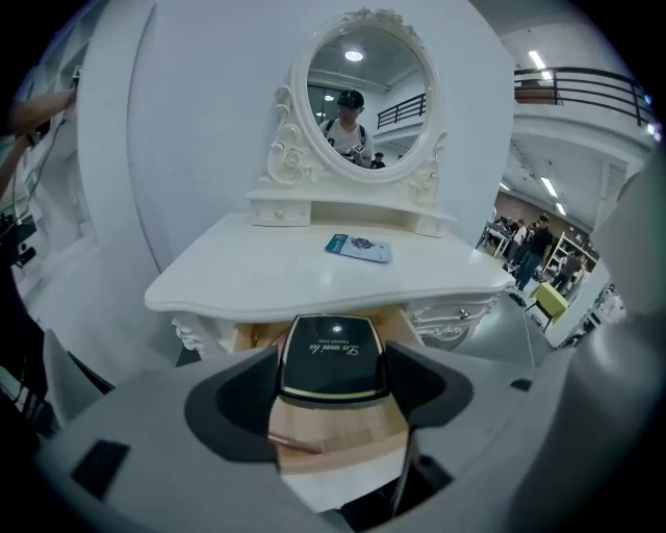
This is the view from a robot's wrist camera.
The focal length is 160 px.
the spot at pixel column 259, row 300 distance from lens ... 20.5 centimetres.
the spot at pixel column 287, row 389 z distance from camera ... 7.9 centimetres.
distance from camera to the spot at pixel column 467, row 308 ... 34.1 centimetres.
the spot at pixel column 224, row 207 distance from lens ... 50.7 centimetres.
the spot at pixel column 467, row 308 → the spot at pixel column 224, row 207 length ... 86.1 centimetres.
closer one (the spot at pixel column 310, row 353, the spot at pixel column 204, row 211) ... The spot at pixel column 310, row 353.
